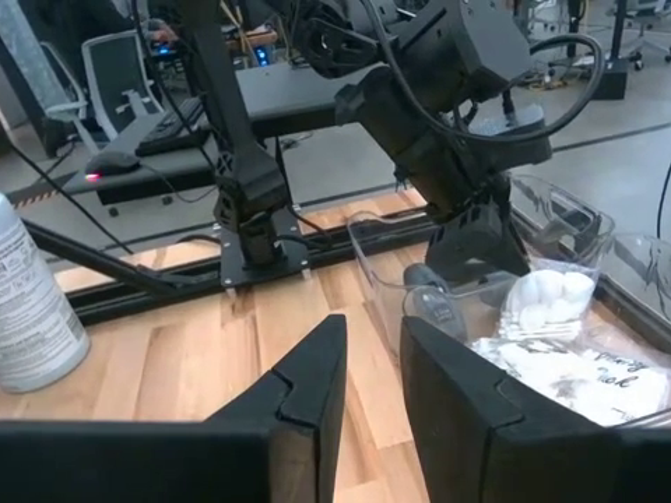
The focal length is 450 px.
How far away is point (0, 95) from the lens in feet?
14.716

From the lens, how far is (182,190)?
3.156ft

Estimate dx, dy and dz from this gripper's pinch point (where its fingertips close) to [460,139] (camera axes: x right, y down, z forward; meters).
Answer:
(0.081, -0.102, 0.226)

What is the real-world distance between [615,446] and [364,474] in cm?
38.0

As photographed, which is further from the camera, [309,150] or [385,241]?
[309,150]

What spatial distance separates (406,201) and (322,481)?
74.0cm

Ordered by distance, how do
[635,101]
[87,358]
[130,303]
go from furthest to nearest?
[635,101]
[130,303]
[87,358]

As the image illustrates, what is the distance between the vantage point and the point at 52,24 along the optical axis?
3486mm

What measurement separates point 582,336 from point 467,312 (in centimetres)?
12.1

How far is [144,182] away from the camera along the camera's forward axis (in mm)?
942

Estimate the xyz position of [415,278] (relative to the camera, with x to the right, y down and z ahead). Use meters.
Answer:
(0.092, 0.031, 0.520)

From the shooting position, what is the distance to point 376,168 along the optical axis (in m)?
3.212

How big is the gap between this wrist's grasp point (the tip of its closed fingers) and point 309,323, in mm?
451

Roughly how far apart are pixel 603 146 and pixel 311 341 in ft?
11.419

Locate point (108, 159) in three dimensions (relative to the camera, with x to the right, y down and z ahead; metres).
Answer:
(-0.488, -0.197, 0.974)

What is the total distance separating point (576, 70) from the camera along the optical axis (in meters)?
4.266

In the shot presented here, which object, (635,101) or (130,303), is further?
(635,101)

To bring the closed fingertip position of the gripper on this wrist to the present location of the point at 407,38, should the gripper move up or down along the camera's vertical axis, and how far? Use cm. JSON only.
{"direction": "up", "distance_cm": 16.9}

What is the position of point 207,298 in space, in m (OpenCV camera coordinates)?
(-0.179, 0.066, 0.634)

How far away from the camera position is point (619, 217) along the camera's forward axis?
2.238 metres

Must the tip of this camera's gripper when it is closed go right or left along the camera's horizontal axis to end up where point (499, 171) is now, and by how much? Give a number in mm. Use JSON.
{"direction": "right", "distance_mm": 117}

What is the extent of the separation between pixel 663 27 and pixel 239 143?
648.0 cm

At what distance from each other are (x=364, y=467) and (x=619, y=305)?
1.055 feet

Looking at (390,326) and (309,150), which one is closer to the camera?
(390,326)

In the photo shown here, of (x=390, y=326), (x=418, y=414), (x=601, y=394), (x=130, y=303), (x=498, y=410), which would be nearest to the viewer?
(x=498, y=410)

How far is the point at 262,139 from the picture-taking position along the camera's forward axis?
0.919 m

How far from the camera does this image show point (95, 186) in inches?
36.83
